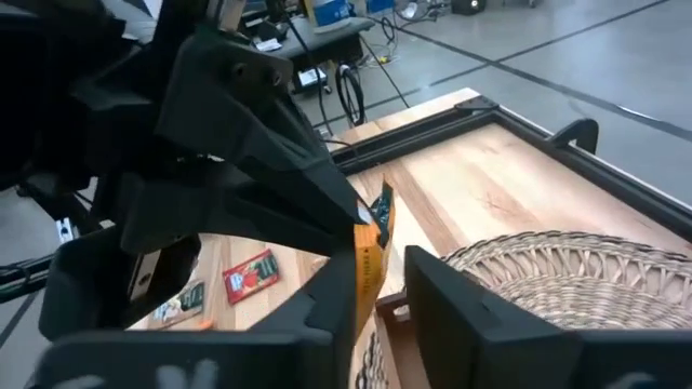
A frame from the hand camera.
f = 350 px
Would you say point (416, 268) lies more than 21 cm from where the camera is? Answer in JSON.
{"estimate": false}
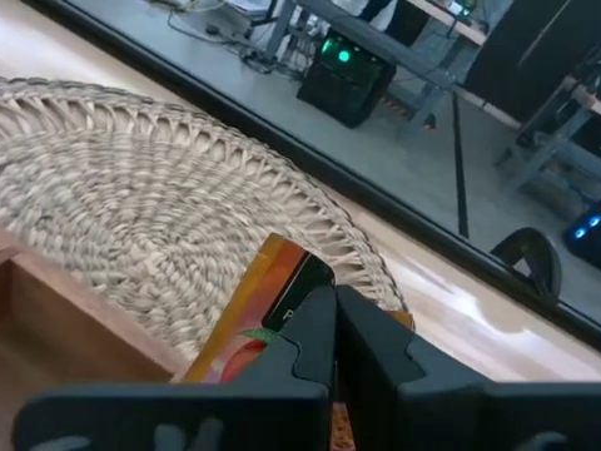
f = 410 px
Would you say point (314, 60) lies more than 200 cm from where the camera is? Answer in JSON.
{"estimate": true}
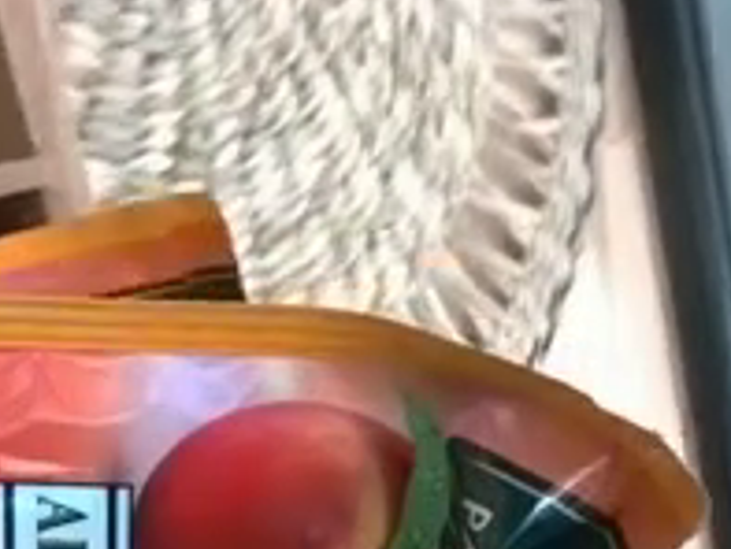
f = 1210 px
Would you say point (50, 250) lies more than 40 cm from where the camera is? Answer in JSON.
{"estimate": false}
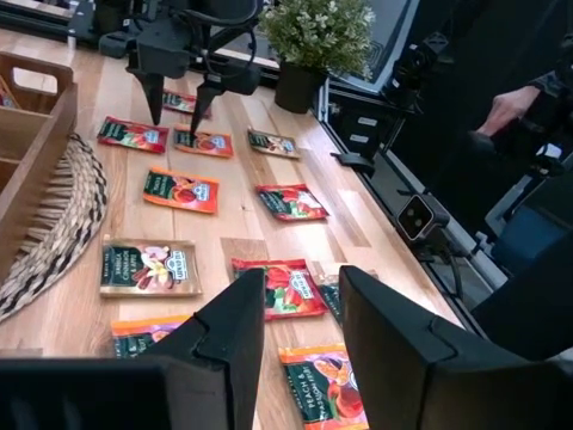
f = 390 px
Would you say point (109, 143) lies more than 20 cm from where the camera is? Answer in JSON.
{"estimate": true}
